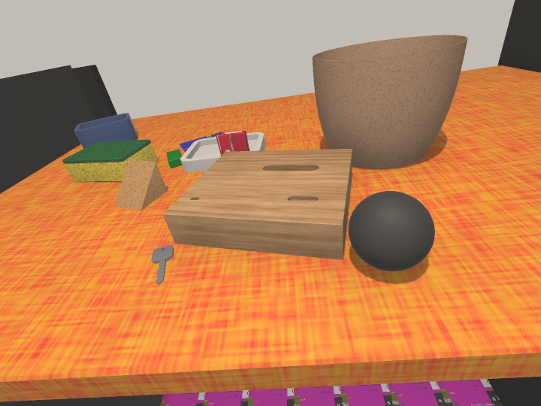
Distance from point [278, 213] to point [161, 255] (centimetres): 12 centimeters
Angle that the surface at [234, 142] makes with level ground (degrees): 90°
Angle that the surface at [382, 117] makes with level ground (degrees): 83°
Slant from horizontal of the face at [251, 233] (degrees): 90°
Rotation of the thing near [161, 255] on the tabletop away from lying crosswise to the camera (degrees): 76°
